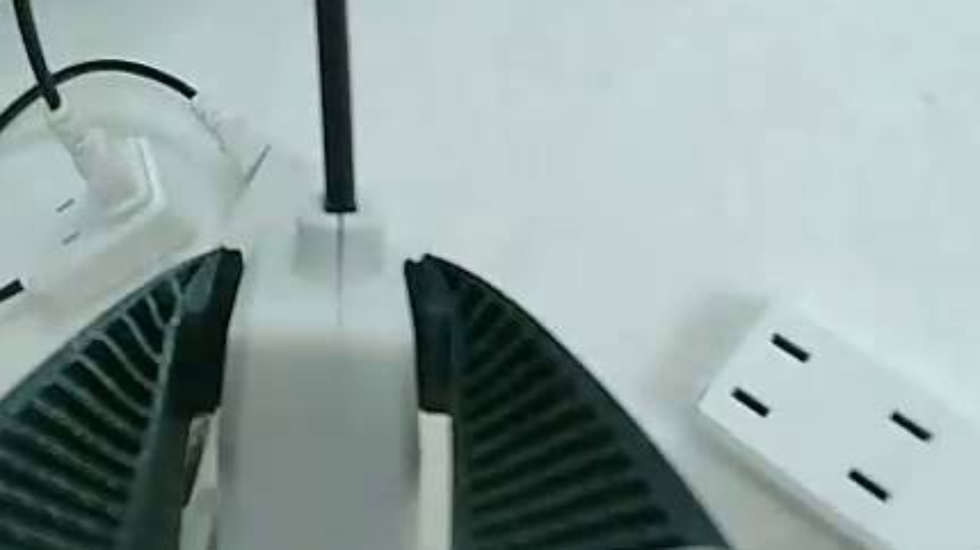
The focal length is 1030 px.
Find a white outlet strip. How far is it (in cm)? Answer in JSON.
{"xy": [866, 437], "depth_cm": 17.9}
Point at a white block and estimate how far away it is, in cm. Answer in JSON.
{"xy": [311, 441], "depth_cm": 11.5}
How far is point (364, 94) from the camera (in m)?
0.29
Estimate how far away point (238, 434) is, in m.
0.12
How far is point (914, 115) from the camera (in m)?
0.21
